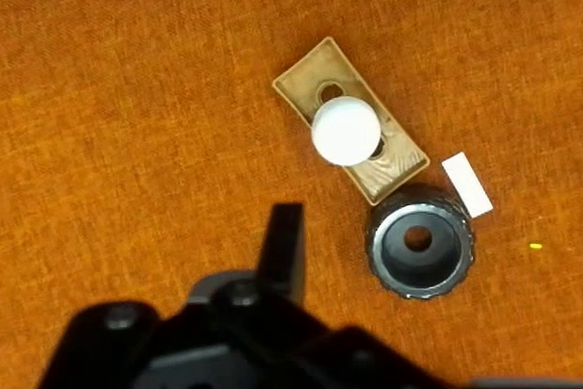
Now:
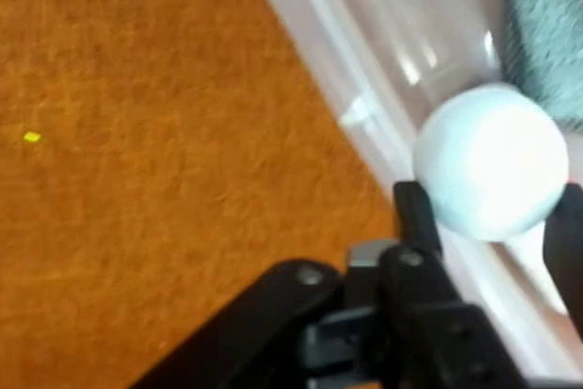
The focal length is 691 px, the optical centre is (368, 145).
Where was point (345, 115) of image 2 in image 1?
out of view
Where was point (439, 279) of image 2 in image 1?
on the gripper
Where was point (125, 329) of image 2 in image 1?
out of view
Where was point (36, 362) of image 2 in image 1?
out of view
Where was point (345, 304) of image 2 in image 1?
on the gripper
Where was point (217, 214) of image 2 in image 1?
out of view
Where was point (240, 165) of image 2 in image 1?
out of view
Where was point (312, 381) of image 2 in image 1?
on the gripper
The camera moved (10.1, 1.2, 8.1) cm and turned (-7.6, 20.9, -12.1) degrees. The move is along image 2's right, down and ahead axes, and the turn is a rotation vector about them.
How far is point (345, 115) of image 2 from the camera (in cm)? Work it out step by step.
Same point in image 1: out of view, so can't triangulate
Depth by eye ≈ 22.8 cm
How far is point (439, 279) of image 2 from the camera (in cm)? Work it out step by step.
Same point in image 1: it moves with the camera, so can't triangulate
Depth by eye ≈ 12.1 cm
